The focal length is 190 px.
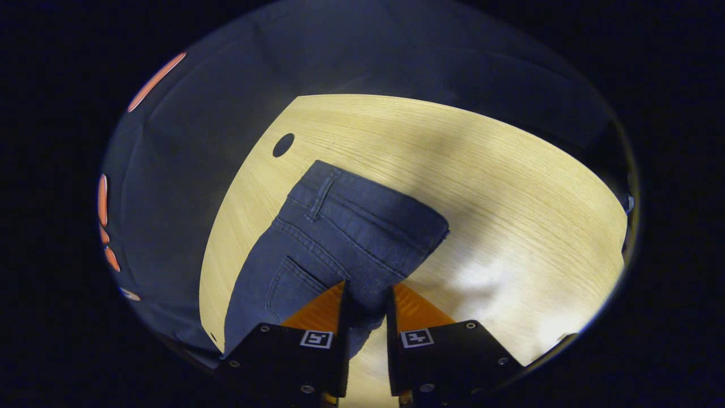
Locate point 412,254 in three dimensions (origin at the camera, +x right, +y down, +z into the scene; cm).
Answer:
(3.7, 4.0, 13.3)

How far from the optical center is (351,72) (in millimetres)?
389

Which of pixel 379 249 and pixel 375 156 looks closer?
pixel 379 249

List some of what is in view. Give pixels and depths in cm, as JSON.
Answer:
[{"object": "wooden table", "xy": [510, 187], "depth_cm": 11.9}, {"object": "back pocket", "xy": [288, 283], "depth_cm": 15.8}, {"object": "waistband", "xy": [377, 199], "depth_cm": 16.3}, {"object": "jeans", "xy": [340, 237], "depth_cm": 15.9}]

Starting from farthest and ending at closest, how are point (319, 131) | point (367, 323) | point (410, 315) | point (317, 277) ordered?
point (319, 131), point (317, 277), point (367, 323), point (410, 315)

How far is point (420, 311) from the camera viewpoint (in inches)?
3.47

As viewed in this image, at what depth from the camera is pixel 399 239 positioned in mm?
140

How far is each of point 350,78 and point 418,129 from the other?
16.39 inches

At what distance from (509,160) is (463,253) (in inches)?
4.30

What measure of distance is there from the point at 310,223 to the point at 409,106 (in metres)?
0.20

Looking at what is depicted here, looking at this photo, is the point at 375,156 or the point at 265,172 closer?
the point at 375,156

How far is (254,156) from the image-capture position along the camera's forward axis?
13.54 inches

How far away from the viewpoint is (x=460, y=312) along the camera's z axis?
10.6 centimetres

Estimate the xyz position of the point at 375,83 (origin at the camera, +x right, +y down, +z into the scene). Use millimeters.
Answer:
(36, -444, 439)

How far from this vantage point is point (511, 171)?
121 millimetres

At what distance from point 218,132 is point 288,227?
13.00 inches

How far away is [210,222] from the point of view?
0.35 meters

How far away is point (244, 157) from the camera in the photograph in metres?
0.36
